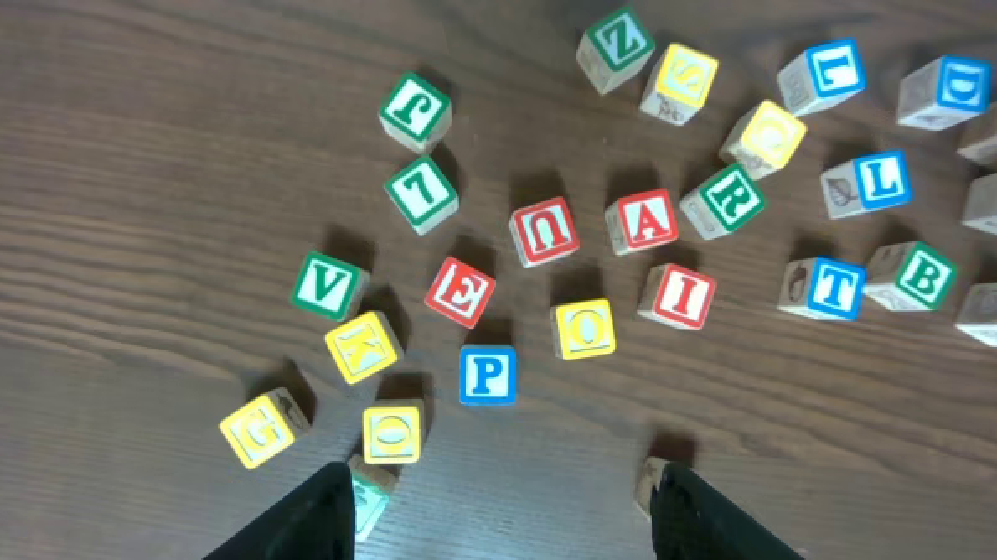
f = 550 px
Which one, the green-topped cube at <910, 270> or the yellow cube at <583, 326>, is closer to the gripper's fingertips? Answer: The yellow cube.
Judging by the camera view, is the yellow-topped end cube at <267, 425> farther away than 12 cm from the gripper's fingertips, straight-line? True or false? Answer: True.
